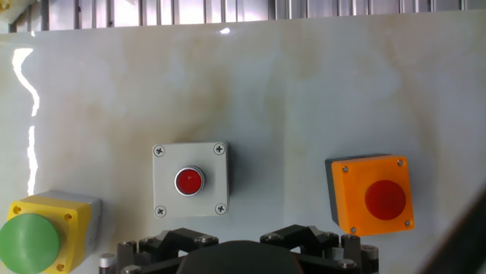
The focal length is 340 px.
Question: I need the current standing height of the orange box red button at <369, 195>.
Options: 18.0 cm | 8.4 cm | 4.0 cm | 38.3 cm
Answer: 8.4 cm

